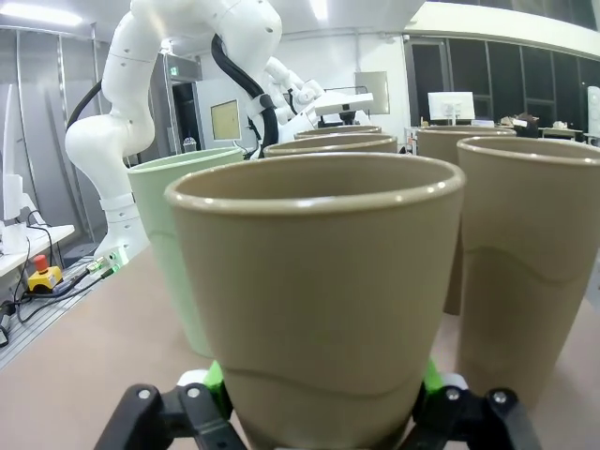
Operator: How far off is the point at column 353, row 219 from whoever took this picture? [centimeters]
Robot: ~5.7 centimeters.
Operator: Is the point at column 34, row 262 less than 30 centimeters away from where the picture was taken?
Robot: No.
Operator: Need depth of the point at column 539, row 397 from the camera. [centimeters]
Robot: ~16.2 centimeters.
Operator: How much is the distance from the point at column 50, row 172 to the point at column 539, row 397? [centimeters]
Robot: ~373.7 centimeters.
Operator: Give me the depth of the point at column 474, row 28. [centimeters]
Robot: ~447.3 centimeters.
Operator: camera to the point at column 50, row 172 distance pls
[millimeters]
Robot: ~2669 millimeters.
